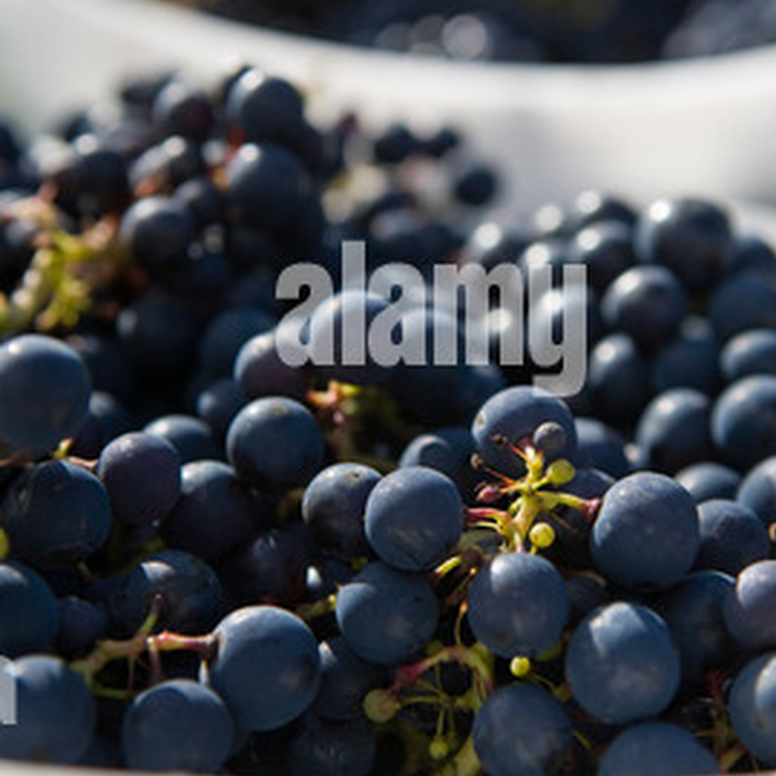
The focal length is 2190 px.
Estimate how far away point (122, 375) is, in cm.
32.8
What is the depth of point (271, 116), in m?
0.340
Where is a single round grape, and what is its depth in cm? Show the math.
Location: (265, 668)
Endpoints: (257, 607), (271, 728)
Span in the image = √((271 − 257)² + (728 − 607)²) = 122 px
Physical span ≈ 1.4 cm
Distance from the camera = focal length × physical span / span in the image = 2190 × 1.4 / 122 = 25.1 cm
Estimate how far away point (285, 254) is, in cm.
34.5
